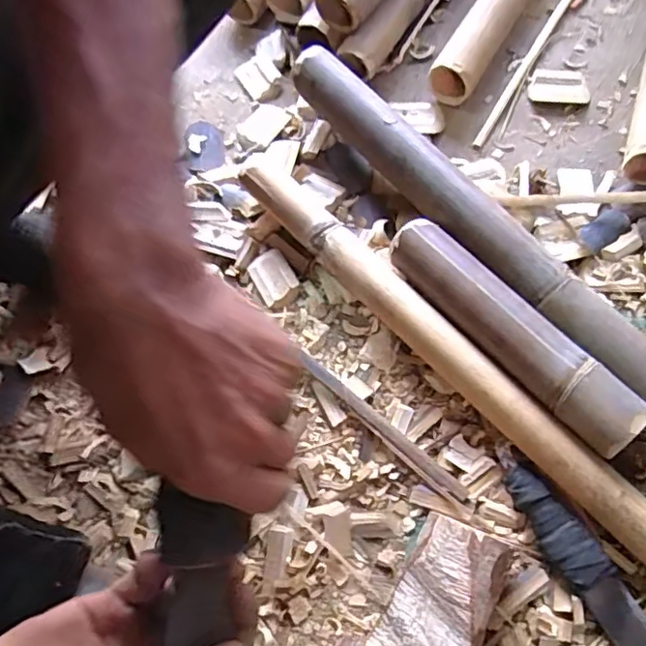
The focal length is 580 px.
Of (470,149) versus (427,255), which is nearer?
(427,255)

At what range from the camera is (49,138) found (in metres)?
0.272

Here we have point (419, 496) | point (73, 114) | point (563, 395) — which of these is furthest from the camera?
point (419, 496)

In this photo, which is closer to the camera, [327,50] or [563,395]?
[563,395]

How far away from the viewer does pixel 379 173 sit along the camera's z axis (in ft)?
1.994

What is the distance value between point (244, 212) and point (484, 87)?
0.990 feet

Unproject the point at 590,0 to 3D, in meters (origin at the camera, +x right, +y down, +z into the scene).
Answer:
(0.330, -0.393, 0.684)

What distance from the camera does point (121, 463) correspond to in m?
0.537

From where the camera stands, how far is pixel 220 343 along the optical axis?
27.4cm

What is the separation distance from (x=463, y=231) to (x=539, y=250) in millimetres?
71

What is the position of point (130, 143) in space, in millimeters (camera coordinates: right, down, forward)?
(-76, -74, 267)

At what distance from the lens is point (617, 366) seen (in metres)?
0.438

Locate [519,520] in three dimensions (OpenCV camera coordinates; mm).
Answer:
(163, 162, 448)

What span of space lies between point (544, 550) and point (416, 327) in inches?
8.31

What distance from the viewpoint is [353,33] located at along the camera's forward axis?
2.102 ft

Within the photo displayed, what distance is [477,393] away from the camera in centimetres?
46.7

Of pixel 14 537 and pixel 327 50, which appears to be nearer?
pixel 14 537

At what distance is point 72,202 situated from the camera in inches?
10.15

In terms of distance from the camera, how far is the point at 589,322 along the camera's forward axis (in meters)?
0.452

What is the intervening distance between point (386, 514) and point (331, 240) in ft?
0.819

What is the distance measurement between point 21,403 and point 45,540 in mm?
183

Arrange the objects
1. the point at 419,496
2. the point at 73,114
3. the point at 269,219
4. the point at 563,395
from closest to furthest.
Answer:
the point at 73,114 < the point at 563,395 < the point at 419,496 < the point at 269,219

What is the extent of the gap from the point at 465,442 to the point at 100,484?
1.029ft
